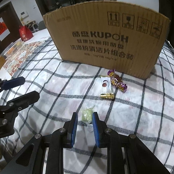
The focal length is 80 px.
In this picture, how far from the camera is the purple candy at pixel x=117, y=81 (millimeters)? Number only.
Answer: 157
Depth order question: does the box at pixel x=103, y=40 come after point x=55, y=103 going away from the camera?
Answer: No
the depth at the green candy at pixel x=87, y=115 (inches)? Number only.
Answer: 5.4
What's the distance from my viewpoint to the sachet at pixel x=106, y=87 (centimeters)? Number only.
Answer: 15.8
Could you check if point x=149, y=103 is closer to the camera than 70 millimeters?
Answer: No
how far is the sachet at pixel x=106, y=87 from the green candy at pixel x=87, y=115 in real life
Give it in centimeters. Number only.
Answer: 6.5
